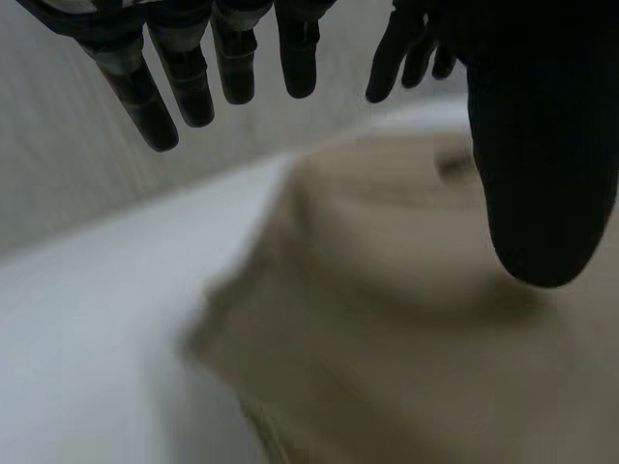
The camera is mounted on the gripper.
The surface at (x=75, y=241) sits 0.527 metres from the camera.
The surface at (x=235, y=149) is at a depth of 0.660 metres.
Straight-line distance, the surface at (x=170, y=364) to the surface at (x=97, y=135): 0.389 metres.
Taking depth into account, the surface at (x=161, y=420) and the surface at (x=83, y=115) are 0.449 metres apart.
